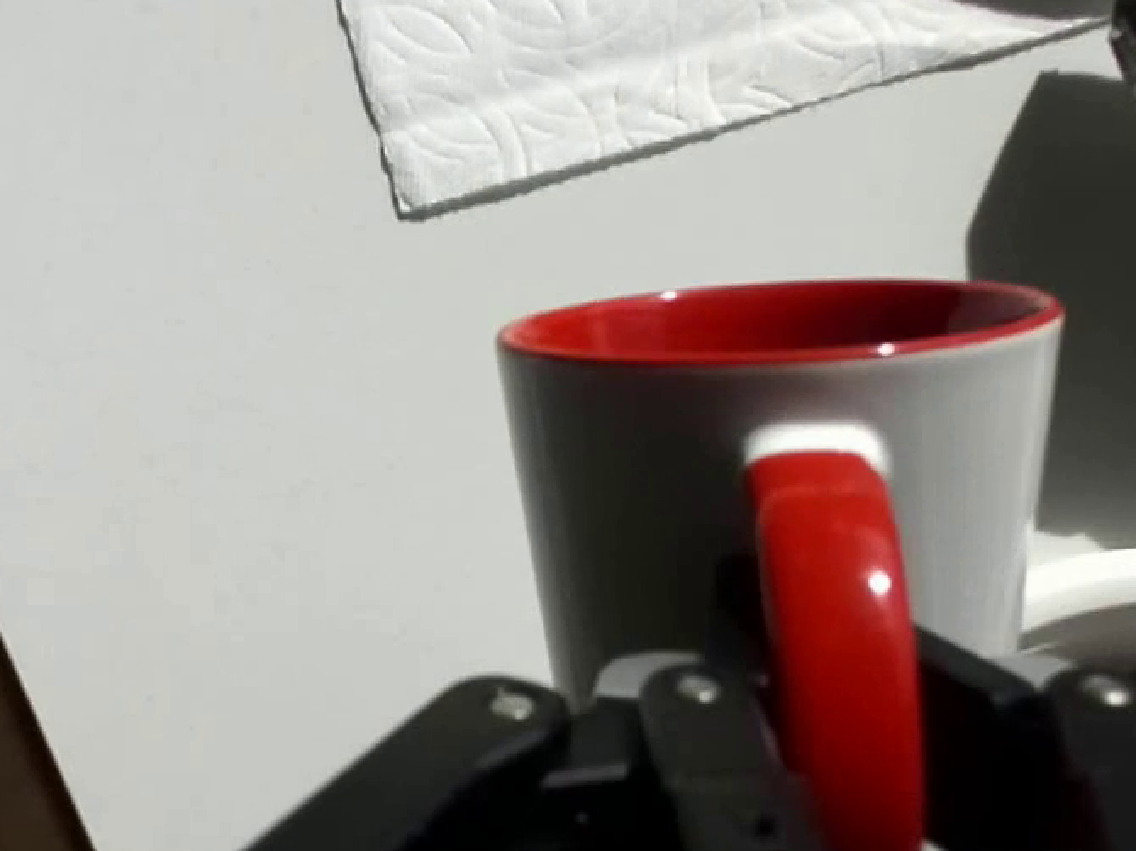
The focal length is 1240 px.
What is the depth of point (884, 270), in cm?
33.5
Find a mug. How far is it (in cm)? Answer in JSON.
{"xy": [794, 426], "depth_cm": 15.0}
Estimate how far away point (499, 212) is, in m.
0.33
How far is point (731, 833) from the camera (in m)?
0.10
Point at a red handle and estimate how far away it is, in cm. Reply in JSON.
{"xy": [824, 528], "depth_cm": 13.5}
